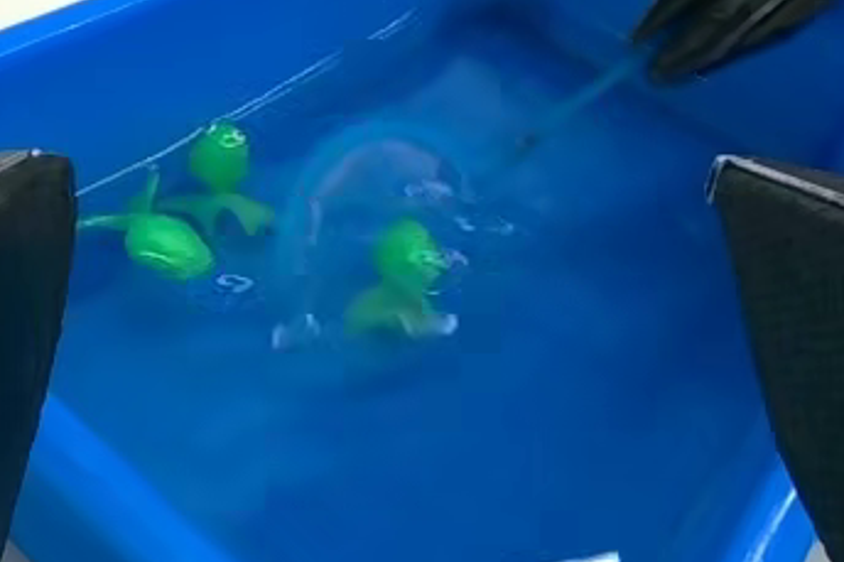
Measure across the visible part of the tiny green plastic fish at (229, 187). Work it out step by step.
Actual span ≈ 2.8 cm
Edges: (206, 235), (249, 149)
Span in pixels = sqrt((249 - 206)^2 + (235 - 149)^2) = 96 px
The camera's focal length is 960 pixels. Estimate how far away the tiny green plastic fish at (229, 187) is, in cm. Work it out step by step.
Depth = focal length * actual span / span in pixels = 960 * 2.8 / 96 = 28.0 cm
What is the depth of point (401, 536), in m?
0.205
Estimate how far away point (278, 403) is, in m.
0.228
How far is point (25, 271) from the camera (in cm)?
8.1
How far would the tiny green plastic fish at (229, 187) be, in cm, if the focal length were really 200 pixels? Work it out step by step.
Depth = focal length * actual span / span in pixels = 200 * 2.8 / 96 = 5.8 cm
